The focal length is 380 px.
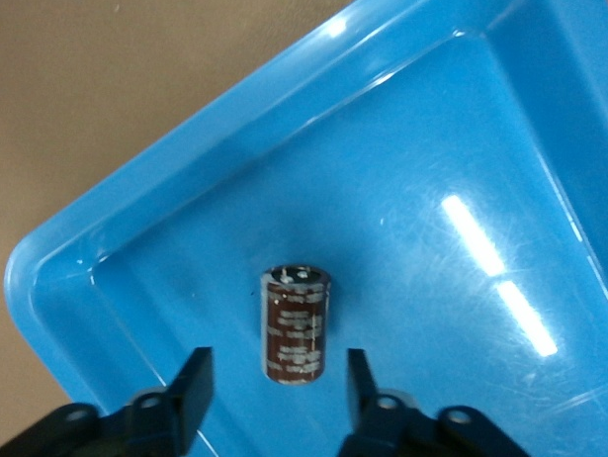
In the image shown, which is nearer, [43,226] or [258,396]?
[43,226]

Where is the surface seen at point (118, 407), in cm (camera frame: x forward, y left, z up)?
(18.5, 9.1, -8.8)

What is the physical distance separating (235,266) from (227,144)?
6.2 centimetres

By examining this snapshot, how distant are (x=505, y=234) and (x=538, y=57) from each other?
69 millimetres

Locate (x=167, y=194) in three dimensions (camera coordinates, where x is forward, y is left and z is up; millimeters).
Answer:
(163, 58, 14)

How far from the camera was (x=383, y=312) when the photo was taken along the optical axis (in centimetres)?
17.9

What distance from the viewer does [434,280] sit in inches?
6.77

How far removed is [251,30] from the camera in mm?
161

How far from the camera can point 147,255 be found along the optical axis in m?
0.189

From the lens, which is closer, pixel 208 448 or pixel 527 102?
pixel 527 102

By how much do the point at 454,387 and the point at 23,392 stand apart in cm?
24.3

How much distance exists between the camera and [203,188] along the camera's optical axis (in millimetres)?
174

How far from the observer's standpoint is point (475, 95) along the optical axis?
153mm

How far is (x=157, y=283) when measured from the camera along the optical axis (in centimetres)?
19.2

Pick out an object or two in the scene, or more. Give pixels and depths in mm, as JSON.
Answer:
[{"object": "tray floor", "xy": [458, 142], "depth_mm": 158}, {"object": "brown electrolytic capacitor", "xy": [297, 323], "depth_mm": 151}]

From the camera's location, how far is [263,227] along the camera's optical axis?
0.582ft

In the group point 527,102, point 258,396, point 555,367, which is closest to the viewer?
point 527,102

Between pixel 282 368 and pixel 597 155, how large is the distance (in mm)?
140
